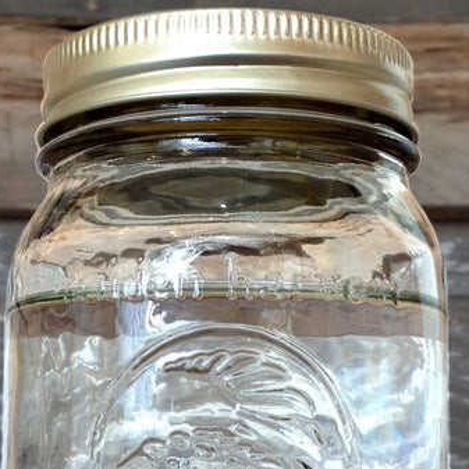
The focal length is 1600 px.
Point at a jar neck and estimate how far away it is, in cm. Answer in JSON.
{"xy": [228, 132], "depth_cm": 31.8}
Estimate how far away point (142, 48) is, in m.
0.313
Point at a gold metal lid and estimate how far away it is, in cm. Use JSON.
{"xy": [228, 61], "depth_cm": 30.9}
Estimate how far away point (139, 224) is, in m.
0.324
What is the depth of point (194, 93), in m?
0.310
